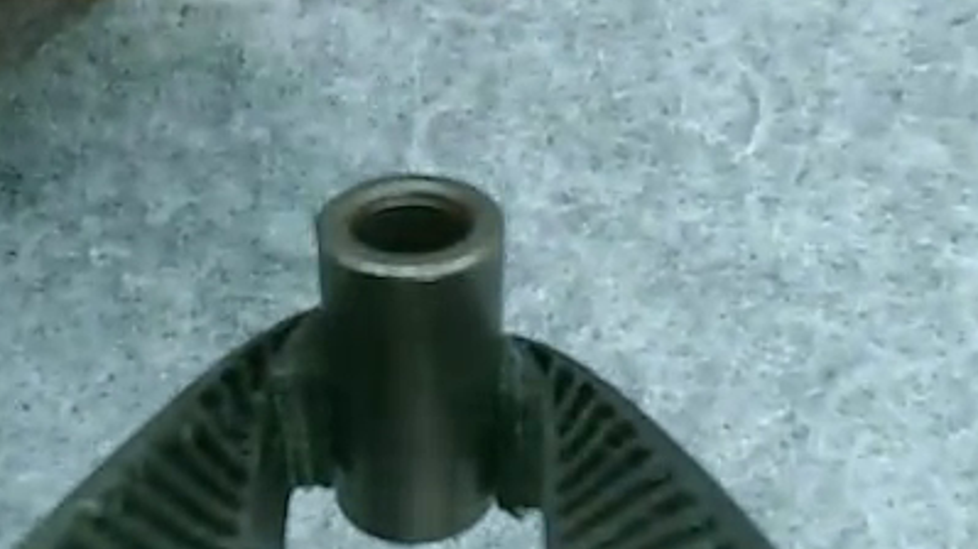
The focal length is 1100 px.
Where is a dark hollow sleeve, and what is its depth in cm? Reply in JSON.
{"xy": [410, 319], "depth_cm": 10.6}
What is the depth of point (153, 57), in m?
0.179
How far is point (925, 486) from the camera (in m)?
0.164
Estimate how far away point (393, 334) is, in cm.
10.7
